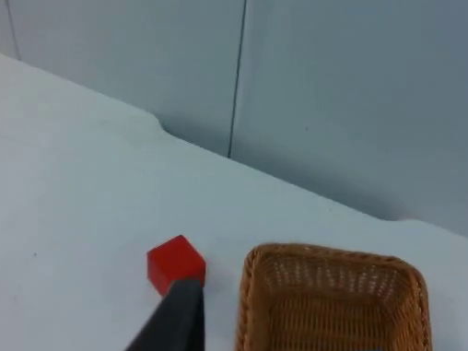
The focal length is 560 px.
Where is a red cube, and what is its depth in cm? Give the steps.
Pixel: (176, 263)
Edge pixels: (148, 271), (202, 258)
Size in the image = √((202 − 148)² + (271 − 258)²) = 56 px
Physical size ≈ 6.4 cm
Distance = focal length × physical size ÷ size in the image = 560 × 6.4 ÷ 56 = 64.0 cm
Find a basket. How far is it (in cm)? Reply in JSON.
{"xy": [250, 313], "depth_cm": 55.6}
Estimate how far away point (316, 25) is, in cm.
65.4
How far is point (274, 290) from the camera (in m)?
0.628
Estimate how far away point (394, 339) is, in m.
0.596
